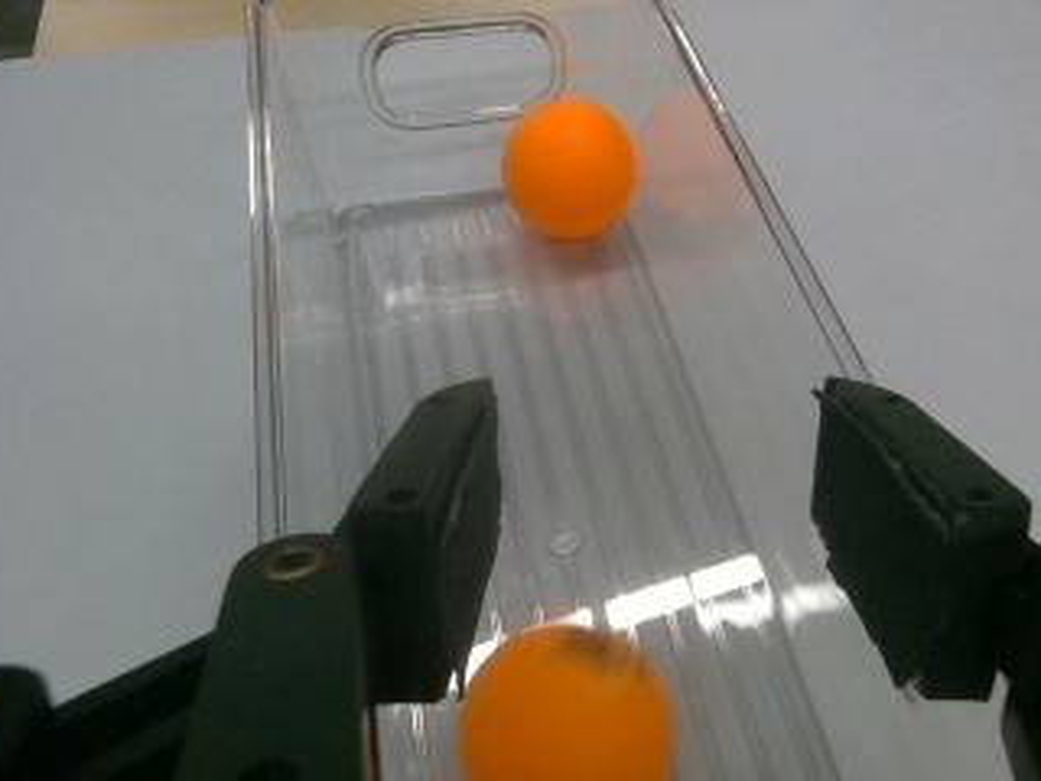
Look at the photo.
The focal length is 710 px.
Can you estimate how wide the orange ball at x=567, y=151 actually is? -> Close to 1.5 inches.
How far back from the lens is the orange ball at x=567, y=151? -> 7.6 inches from the camera.
